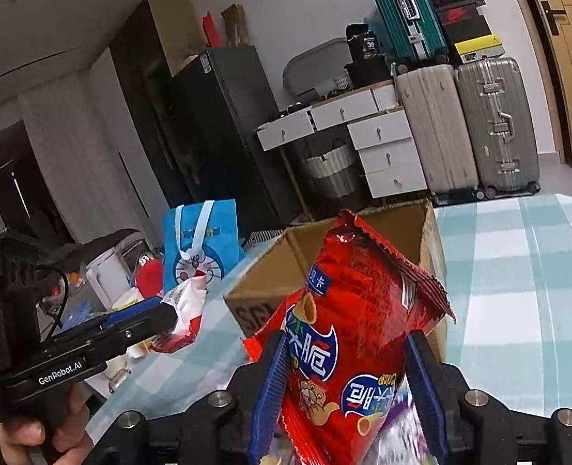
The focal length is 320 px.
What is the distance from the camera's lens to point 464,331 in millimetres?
293

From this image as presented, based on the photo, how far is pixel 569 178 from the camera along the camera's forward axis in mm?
1424

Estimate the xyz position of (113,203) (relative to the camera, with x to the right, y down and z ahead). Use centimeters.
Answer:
(-202.6, -37.1, 330.9)

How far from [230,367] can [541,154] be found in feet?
7.965

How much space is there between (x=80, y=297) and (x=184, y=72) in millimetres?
1921

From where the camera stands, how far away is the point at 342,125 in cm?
213.8

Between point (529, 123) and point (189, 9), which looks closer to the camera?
point (529, 123)

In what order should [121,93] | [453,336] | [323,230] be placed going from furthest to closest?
[121,93], [323,230], [453,336]

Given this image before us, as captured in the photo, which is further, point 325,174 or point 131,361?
point 325,174

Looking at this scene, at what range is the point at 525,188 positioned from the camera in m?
1.474

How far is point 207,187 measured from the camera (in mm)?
2853

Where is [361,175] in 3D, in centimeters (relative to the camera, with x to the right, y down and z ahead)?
(53.0, -41.1, 219.8)

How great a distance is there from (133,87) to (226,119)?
1392 millimetres

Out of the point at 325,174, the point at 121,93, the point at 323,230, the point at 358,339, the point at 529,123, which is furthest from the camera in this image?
the point at 121,93

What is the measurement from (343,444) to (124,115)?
365.5cm

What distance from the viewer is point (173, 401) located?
0.404 m

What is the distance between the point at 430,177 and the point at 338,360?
1.962 metres

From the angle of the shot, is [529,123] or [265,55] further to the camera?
[265,55]

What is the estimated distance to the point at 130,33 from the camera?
8.137 feet

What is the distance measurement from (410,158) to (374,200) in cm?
45.2

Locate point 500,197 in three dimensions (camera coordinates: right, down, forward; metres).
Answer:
(1.264, -0.238, 1.582)

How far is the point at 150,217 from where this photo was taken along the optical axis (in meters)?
3.536

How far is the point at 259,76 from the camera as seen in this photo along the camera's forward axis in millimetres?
2420
